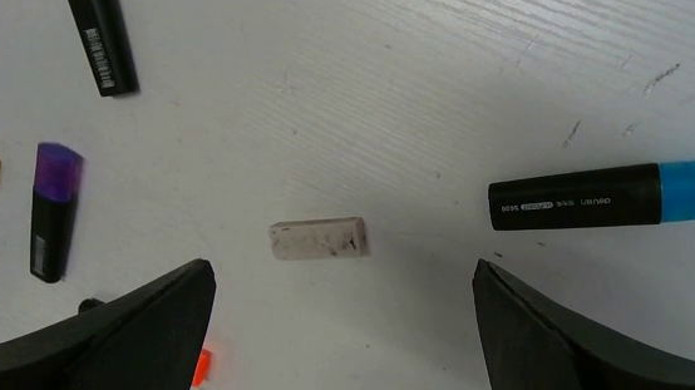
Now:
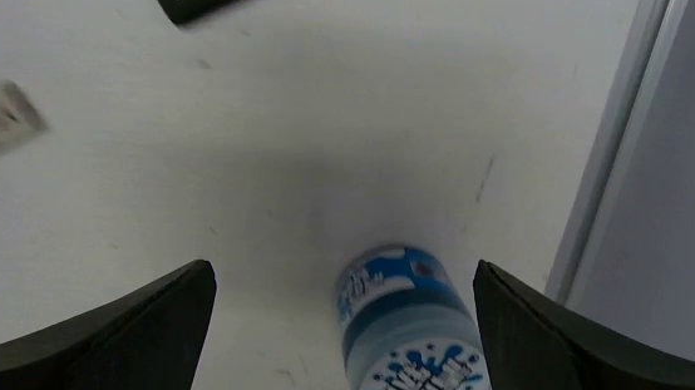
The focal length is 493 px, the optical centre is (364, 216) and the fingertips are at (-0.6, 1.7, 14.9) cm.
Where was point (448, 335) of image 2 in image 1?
out of view
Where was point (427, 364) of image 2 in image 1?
out of view
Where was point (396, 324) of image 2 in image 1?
out of view
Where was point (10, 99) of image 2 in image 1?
[357, 229]
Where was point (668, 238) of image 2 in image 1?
out of view
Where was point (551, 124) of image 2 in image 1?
out of view
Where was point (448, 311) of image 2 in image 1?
out of view
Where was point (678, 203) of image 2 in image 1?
out of view
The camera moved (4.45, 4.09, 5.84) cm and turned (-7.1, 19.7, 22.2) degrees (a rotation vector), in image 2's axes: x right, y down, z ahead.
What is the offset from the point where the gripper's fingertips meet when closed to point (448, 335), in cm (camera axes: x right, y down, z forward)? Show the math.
Match in image 1: out of view, so can't triangulate
Estimated depth ≈ 19.8 cm
Right of the camera = (x − centre x) × depth / focal length = (448 − 364) × 19.8 / 493 = 3.4 cm
Down from the camera = (y − centre y) × depth / focal length = (335 − 216) × 19.8 / 493 = 4.8 cm
From the fingertips = (right, down, depth) − fingertips = (3.4, 4.8, 19.8) − (-0.6, 1.7, 14.9) = (4.0, 3.1, 4.9) cm
Would closing now pinch that exact spot? no
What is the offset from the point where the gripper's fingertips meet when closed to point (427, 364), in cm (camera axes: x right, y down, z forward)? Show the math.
Match in image 1: out of view, so can't triangulate
Estimated depth ≈ 20.2 cm
Right of the camera = (x − centre x) × depth / focal length = (427 − 364) × 20.2 / 493 = 2.6 cm
Down from the camera = (y − centre y) × depth / focal length = (364 − 216) × 20.2 / 493 = 6.1 cm
From the fingertips = (right, down, depth) − fingertips = (2.6, 6.1, 20.2) − (-0.6, 1.7, 14.9) = (3.2, 4.4, 5.3) cm
Would closing now pinch that exact spot? no
